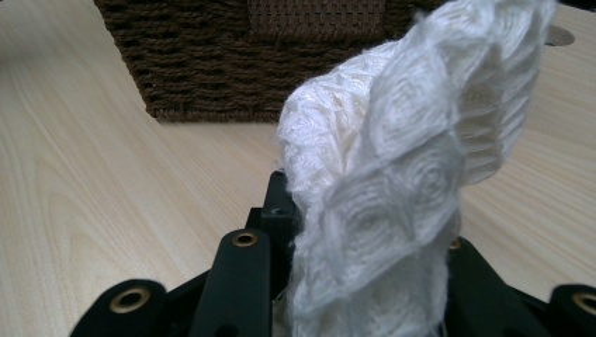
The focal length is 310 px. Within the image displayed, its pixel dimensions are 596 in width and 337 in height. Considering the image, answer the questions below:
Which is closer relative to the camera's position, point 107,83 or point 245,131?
point 245,131

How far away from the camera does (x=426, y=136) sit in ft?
0.19

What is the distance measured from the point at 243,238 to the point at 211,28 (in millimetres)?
156

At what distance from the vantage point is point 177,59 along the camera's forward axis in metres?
0.20

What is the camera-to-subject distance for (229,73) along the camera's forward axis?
210 mm

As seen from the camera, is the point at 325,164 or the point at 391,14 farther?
the point at 391,14

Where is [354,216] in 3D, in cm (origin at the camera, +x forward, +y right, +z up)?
(6.0, 1.1, -1.0)

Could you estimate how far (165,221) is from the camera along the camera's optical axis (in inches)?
7.56

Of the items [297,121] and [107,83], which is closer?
[297,121]

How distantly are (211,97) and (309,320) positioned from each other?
19.5 centimetres

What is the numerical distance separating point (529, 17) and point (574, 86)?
0.928 feet

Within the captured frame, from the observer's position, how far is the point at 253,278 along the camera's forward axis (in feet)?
0.21

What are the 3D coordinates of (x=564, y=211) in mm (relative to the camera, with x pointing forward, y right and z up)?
(187, 165, -27)

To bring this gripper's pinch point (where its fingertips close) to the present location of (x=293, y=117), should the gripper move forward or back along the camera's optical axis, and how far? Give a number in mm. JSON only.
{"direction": "back", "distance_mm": 25}

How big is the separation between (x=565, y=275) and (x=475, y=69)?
167 mm

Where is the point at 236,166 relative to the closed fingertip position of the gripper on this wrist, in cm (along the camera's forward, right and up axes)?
(10.6, -5.2, 0.8)

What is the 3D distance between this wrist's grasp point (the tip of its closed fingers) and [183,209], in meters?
0.12

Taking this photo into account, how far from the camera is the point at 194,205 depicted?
198mm

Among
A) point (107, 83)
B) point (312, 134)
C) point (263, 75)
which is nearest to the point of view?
point (312, 134)

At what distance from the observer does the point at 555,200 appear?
0.19m

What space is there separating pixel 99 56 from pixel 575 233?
42.7cm

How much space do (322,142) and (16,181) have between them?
9.78 inches

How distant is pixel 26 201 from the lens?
205 mm

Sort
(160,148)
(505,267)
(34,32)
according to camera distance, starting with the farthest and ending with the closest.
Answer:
(34,32)
(160,148)
(505,267)

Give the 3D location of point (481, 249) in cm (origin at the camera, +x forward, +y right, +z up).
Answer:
(17.3, 10.5, -4.6)

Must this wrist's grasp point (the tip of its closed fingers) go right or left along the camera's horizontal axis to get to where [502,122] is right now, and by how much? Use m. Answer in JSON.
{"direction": "right", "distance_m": 0.040}

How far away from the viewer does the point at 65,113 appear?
26.3 cm
